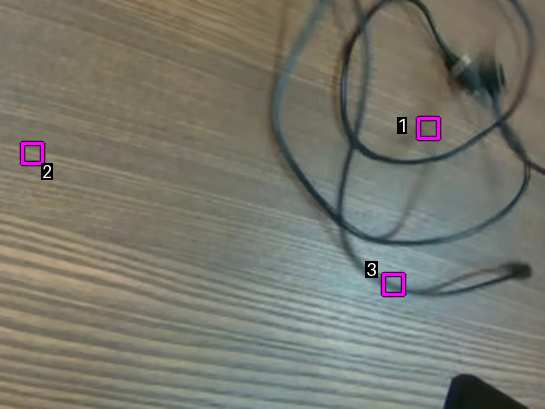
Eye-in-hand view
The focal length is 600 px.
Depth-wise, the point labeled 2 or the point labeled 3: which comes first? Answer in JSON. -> {"result": "point labeled 2"}
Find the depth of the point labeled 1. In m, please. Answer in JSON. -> {"result_m": 0.418}
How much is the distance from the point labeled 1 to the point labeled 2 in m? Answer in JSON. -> {"result_m": 0.261}
